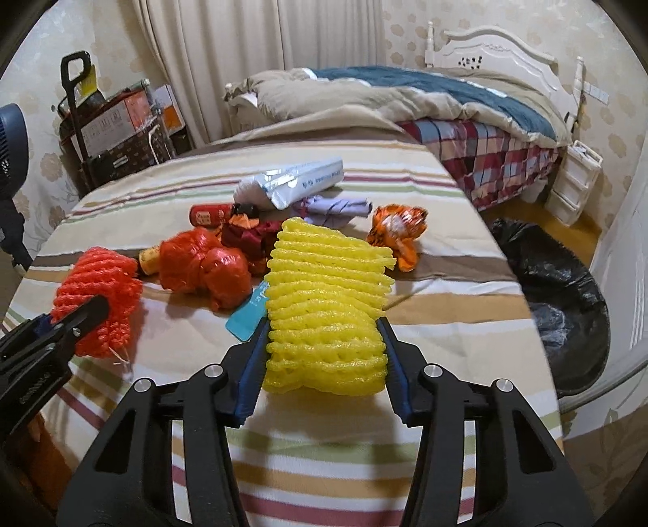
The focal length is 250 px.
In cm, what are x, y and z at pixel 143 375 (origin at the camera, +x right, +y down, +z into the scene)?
(-12.9, 8.1, 13.0)

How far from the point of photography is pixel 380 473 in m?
0.091

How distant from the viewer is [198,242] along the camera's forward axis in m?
0.164

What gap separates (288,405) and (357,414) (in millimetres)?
38

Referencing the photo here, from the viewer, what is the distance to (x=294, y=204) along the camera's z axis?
0.219 m

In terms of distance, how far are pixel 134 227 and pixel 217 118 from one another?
1806 millimetres

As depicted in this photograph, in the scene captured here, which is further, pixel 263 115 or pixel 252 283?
pixel 263 115

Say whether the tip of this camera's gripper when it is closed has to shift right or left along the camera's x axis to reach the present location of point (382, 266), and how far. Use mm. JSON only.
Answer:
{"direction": "right", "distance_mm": 29}

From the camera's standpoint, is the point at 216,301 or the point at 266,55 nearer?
the point at 216,301

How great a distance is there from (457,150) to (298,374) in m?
0.712

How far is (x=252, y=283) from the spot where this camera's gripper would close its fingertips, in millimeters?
77

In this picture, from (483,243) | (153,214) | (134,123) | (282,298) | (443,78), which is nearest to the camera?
(282,298)

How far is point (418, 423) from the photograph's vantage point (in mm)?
61

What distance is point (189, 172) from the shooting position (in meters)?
0.342

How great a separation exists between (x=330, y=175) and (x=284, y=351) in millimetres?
194

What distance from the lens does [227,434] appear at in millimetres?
107

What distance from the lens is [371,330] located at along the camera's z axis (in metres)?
0.096

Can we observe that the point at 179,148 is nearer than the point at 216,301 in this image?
No

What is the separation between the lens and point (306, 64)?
1.608 meters

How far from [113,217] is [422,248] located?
431 millimetres

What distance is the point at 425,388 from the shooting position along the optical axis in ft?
0.225

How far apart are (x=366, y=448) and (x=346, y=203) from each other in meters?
0.180

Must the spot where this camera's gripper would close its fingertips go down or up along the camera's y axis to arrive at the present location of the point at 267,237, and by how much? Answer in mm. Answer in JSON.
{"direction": "up", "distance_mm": 54}

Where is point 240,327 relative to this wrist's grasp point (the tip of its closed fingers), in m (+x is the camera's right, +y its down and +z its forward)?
(-0.057, 0.007, 0.026)

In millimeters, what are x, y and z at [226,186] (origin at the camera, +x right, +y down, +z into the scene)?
(-126, -97, 293)

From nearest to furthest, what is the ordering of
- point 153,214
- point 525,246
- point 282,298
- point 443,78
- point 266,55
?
point 282,298 → point 153,214 → point 525,246 → point 443,78 → point 266,55

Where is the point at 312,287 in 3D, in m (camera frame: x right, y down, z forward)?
(-0.006, 0.011, 0.109)
